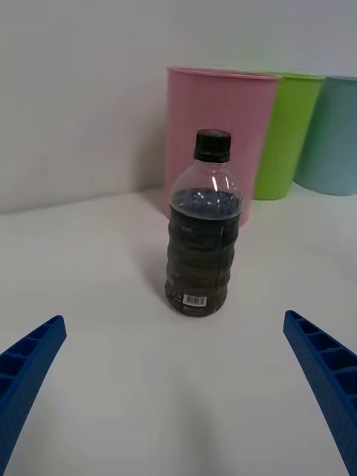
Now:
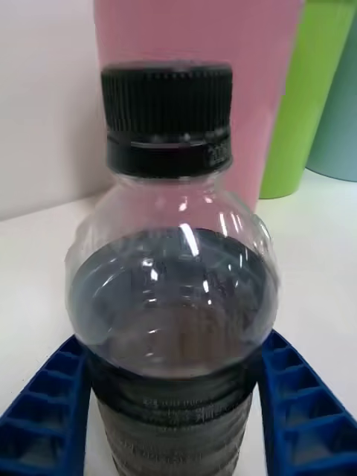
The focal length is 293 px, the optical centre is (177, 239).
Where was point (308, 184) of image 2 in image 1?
[295, 194]
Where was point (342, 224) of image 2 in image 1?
[312, 219]
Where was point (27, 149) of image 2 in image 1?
[112, 155]
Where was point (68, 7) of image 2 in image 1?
[148, 76]
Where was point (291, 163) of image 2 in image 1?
[280, 176]
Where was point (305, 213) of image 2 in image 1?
[288, 210]
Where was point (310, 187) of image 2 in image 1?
[296, 196]
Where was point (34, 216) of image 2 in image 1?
[108, 198]
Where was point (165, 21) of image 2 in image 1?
[206, 98]
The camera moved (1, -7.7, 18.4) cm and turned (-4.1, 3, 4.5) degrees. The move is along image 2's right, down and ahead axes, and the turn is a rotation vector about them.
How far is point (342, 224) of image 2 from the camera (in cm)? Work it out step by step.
Match in image 1: (312, 219)
Lens distortion: small
Without the rotation = (312, 219) rotated by (4.1, -3, -4.5) degrees = (292, 189)
Disparity in x = 292 − 342 = -50 px
Pixels from centre = 292 − 177 = 115 px
Depth = (focal length × move right − pixels from centre × move ahead) ÷ disparity = (293 × 1 − 115 × 18.4) ÷ (-50) = (293 − 2116) ÷ (-50) = -1823 ÷ (-50) = 36.5 cm
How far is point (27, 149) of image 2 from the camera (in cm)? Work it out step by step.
Match in image 1: (112, 155)
Lens distortion: small
Without the rotation = (112, 155) rotated by (4.1, -3, -4.5) degrees = (86, 137)
Disparity in x = 86 − 27 = 59 px
Pixels from centre = 86 − 177 = -91 px
Depth = (focal length × move right − pixels from centre × move ahead) ÷ disparity = (293 × 1 − (-91) × 18.4) ÷ 59 = (293 − (-1674.4)) ÷ 59 = 1967.4 ÷ 59 = 33.3 cm
